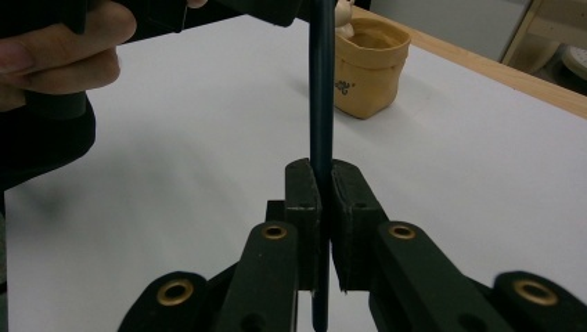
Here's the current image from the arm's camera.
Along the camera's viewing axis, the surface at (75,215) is 23.3 cm out.
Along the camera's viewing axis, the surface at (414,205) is 23.6 cm out.
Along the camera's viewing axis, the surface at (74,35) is 14.5 cm out.
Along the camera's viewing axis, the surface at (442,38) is 136.8 cm out.
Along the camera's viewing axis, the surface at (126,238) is 21.8 cm out.
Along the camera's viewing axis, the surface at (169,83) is 37.2 cm out.
